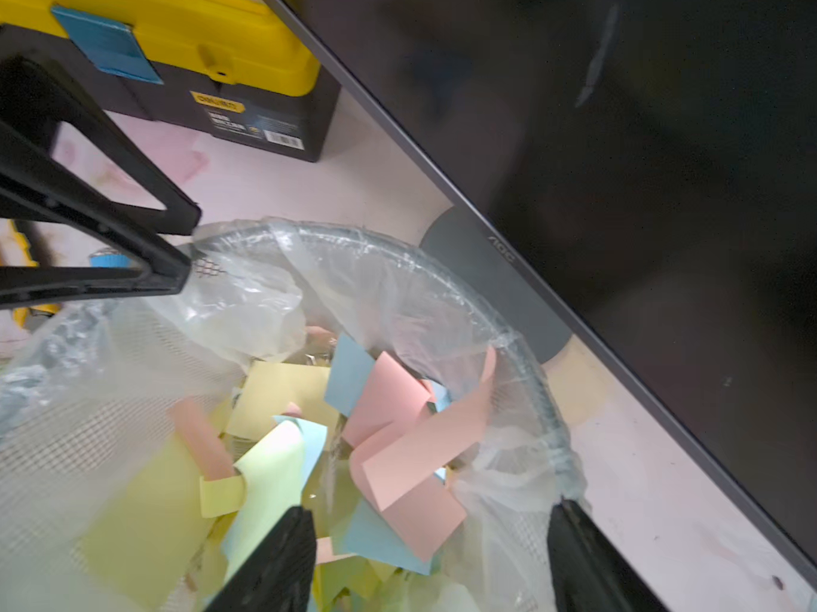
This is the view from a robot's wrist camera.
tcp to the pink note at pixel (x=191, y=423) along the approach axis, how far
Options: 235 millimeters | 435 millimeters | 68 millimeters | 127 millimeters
127 millimeters
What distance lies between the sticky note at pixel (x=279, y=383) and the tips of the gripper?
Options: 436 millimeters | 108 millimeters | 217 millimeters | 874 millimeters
217 millimeters
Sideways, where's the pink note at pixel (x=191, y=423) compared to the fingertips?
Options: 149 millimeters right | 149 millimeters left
149 millimeters left
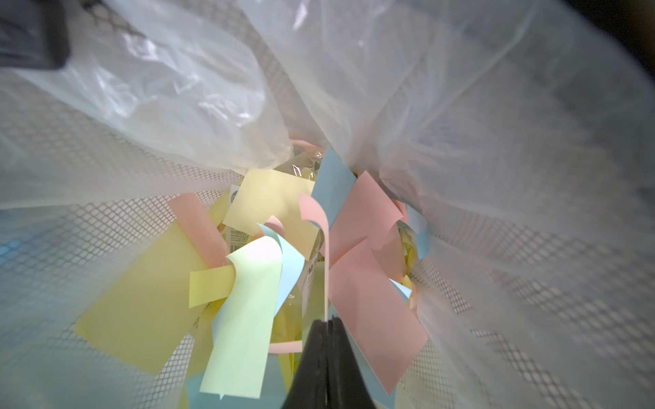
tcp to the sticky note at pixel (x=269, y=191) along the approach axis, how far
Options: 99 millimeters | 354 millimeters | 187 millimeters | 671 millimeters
99 millimeters
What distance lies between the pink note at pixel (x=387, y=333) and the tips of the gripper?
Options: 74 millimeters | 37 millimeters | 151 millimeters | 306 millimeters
74 millimeters
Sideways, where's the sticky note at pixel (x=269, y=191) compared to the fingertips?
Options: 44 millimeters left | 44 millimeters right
44 millimeters left
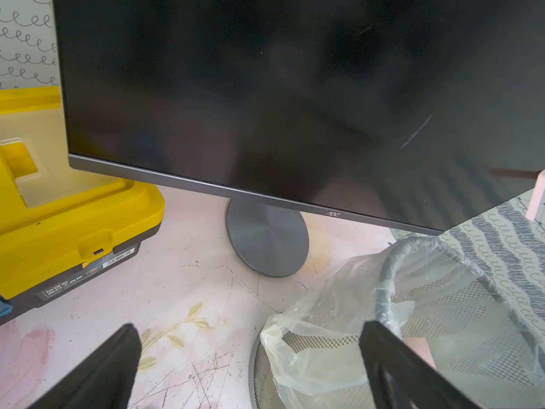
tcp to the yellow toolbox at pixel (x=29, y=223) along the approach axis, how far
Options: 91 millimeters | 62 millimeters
91 millimeters
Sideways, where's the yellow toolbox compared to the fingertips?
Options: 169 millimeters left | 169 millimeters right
169 millimeters left
